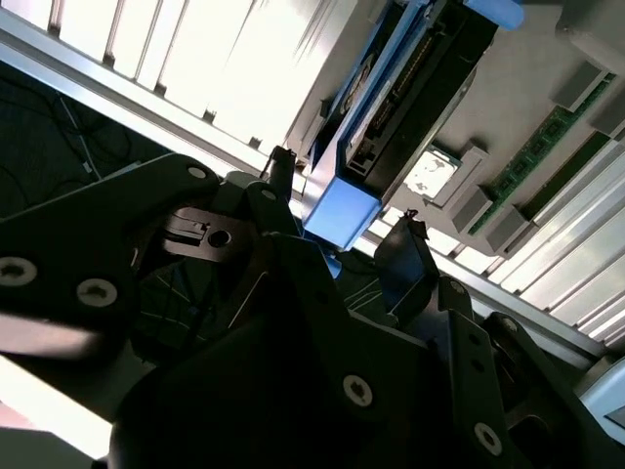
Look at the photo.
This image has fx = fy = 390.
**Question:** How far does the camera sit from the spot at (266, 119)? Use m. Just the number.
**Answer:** 0.293

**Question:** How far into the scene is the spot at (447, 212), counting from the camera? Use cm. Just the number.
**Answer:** 31.3

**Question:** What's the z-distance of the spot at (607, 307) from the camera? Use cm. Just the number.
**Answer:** 36.4

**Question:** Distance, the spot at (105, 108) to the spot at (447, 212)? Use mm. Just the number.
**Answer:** 281

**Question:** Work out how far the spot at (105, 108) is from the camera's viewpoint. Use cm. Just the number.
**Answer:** 29.5

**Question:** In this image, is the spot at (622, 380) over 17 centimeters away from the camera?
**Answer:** Yes

